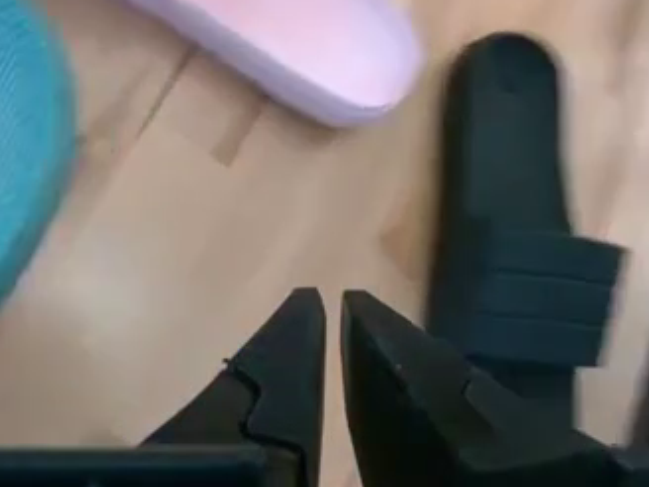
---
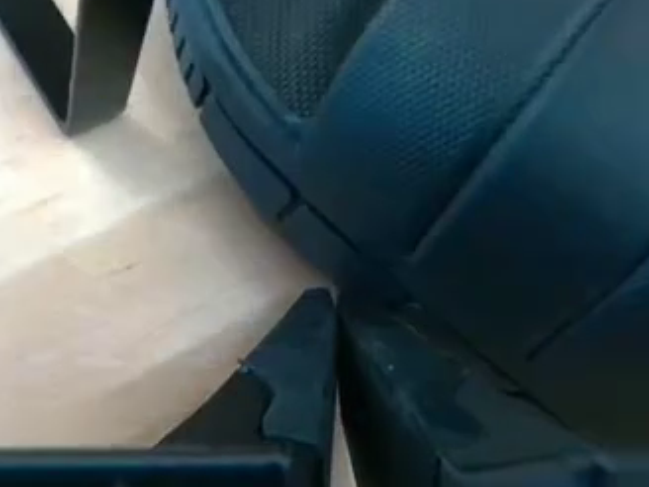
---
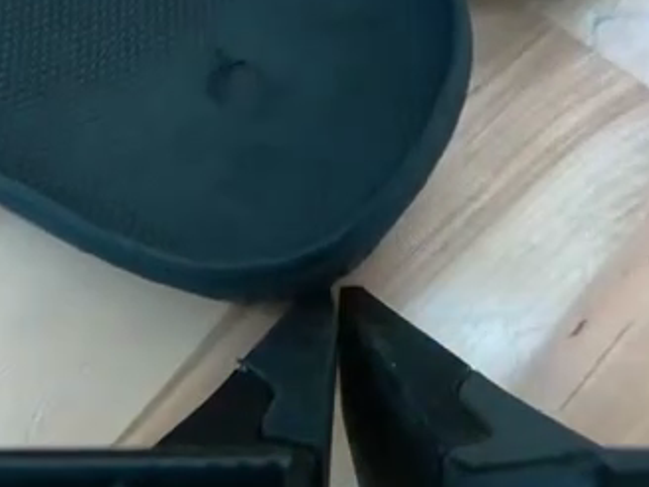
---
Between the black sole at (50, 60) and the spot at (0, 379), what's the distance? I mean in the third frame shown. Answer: About 5.8 cm.
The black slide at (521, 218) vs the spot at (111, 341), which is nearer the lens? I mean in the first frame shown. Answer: The spot at (111, 341).
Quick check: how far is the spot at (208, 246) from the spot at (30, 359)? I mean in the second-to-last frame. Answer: About 3.3 cm.
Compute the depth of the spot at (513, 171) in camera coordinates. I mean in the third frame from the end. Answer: About 37.5 cm.
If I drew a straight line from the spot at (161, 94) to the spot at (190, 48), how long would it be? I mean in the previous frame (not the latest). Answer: About 2.1 cm.
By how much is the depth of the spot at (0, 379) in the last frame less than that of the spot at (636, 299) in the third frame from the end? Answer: 34.7 cm.
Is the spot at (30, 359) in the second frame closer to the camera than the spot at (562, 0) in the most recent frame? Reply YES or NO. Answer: YES.
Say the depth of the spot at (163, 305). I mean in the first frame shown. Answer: About 28.5 cm.
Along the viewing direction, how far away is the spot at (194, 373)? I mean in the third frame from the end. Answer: About 29.0 cm.
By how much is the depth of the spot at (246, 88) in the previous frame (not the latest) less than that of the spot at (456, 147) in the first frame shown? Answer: 27.8 cm.
